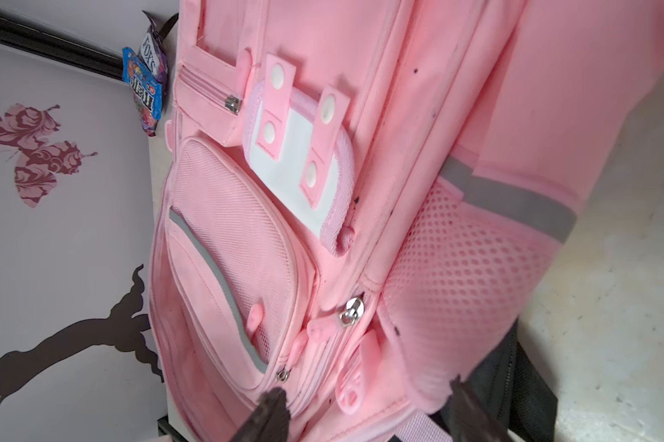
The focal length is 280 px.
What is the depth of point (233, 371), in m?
0.233
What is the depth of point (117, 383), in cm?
57.6
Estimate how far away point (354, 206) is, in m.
0.142
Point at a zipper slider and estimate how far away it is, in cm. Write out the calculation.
Position in the image: (350, 312)
Edges: (346, 326), (359, 297)
Size in pixels = √((359 − 346)² + (326 − 297)²) = 32 px
Real size ≈ 1.7 cm
Depth = focal length × real size ÷ size in pixels = 280 × 1.7 ÷ 32 = 14.9 cm
